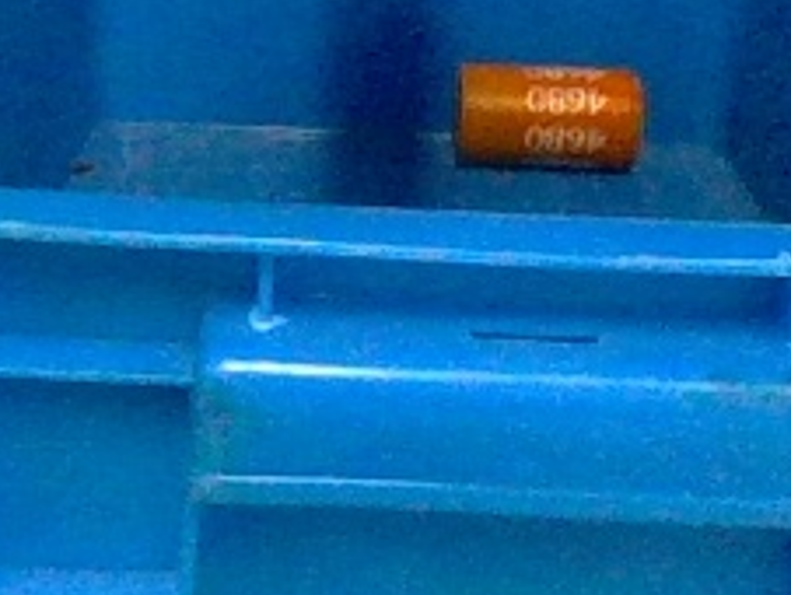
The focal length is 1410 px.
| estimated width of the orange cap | 1.7 inches |
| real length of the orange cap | 3.1 inches |
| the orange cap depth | 23.6 inches |
